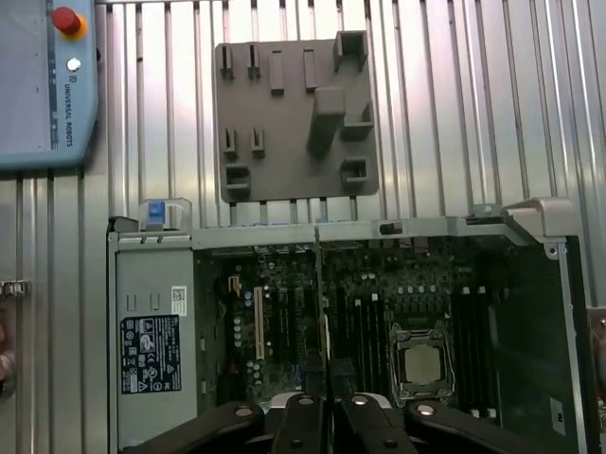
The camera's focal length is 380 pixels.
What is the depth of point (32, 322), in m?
0.473
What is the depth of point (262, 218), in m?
0.494
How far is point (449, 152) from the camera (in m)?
0.511
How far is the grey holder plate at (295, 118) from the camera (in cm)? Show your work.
Actual size ≈ 21.5 cm
Opposite edges: (290, 42), (300, 197)
Size in pixels = √((300 − 290)² + (197 − 42)²) = 155 px
Distance from the camera = focal length × actual size / size in pixels = 380 × 21.5 / 155 = 52.7 cm
